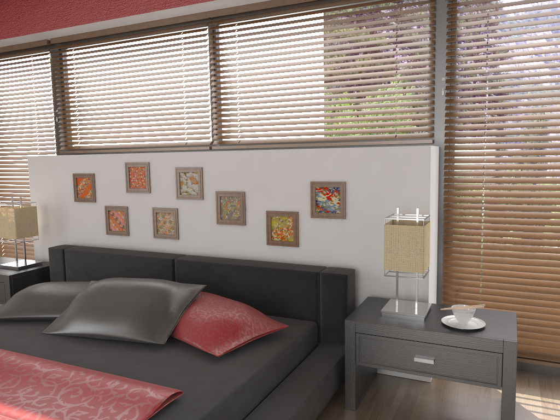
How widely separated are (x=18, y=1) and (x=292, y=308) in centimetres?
308

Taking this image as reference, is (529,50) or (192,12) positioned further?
(192,12)

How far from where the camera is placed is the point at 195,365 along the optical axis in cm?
200

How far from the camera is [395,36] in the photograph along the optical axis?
2715 millimetres

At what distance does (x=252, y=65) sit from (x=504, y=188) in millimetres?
1680

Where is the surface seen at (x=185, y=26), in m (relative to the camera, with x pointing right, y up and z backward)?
(-0.63, 1.23, -3.24)

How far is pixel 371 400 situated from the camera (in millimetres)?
2303

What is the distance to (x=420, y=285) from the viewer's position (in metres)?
2.46

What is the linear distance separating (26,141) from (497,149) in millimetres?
3551

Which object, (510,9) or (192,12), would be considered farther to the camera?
(192,12)

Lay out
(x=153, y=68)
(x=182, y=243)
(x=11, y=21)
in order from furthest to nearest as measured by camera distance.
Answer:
(x=11, y=21) → (x=153, y=68) → (x=182, y=243)

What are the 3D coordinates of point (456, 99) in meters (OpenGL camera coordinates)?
(0.94, 0.59, -2.57)

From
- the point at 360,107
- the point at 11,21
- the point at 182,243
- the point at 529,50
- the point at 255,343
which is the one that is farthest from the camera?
the point at 11,21

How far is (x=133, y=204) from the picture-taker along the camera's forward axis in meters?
3.22

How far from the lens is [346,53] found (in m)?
2.84

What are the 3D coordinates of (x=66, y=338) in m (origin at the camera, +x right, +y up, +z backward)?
(-1.03, -0.62, -2.33)

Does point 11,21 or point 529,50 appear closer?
point 529,50

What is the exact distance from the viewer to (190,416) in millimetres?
1598

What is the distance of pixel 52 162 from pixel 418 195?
2590mm

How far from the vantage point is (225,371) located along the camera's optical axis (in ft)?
6.35

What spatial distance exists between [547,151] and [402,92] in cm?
79

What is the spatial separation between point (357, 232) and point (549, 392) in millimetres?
1201

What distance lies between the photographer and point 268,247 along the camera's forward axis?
281 cm
